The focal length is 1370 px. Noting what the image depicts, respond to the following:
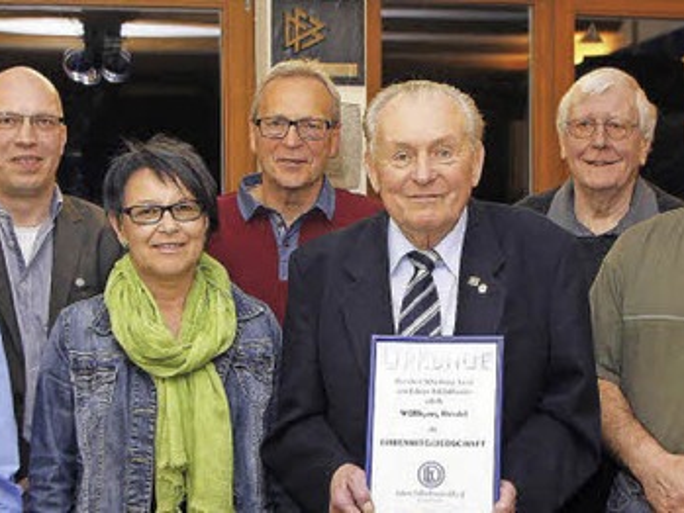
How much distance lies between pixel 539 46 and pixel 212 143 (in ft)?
5.55

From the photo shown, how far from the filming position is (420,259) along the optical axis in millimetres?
3173

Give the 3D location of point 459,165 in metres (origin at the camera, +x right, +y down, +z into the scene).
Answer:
(0.26, -0.20, 3.08)

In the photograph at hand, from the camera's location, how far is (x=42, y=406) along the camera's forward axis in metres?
3.24

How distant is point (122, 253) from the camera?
154 inches

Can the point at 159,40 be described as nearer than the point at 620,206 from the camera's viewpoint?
No

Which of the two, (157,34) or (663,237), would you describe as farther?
(157,34)

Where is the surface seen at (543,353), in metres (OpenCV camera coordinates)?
(0.46, 0.22, 3.10)

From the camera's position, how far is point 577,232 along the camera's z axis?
4.27m

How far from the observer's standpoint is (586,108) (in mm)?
4360

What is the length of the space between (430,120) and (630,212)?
1399 mm

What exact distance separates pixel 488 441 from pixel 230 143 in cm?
379

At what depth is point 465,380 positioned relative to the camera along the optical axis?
115 inches

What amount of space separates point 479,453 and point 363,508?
0.90 ft

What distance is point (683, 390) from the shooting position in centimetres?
336

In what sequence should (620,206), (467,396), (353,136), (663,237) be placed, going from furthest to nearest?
(353,136)
(620,206)
(663,237)
(467,396)

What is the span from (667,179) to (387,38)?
63.3 inches

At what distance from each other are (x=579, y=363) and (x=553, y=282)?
193 millimetres

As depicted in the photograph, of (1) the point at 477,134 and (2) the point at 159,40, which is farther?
(2) the point at 159,40

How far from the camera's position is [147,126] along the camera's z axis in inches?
255

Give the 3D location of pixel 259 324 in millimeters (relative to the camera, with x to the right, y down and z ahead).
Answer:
(-200, 164, 3349)

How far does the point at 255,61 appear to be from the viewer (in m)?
6.46

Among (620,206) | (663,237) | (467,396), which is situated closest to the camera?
(467,396)
